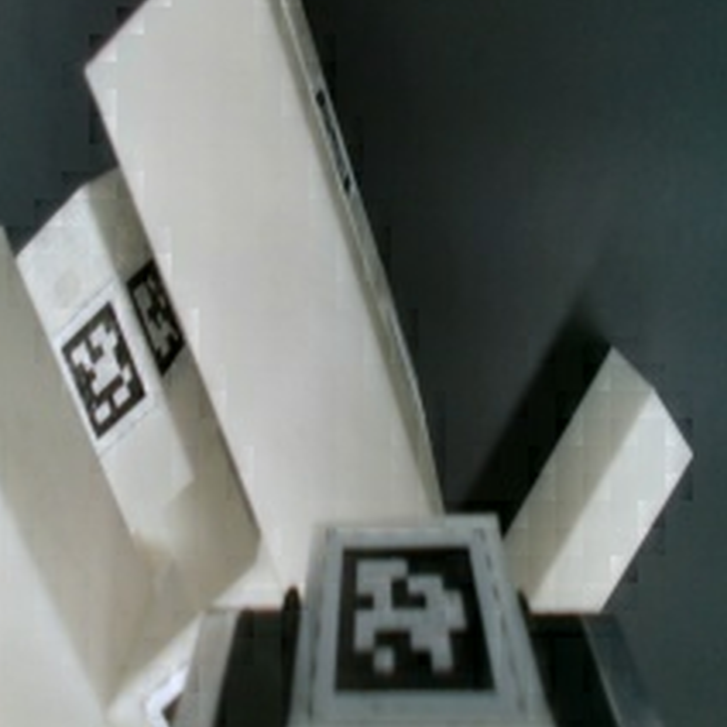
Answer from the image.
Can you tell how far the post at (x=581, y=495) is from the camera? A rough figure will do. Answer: It's roughly 19 centimetres from the lens.
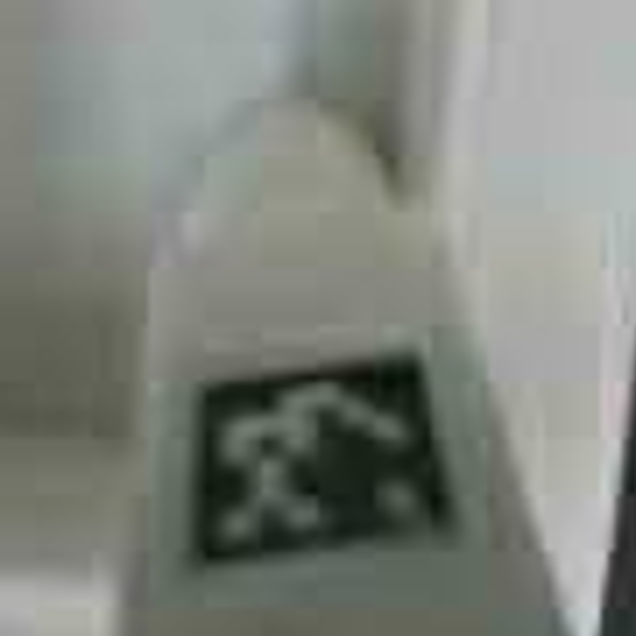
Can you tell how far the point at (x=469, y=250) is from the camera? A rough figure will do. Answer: It's roughly 13 centimetres from the lens.
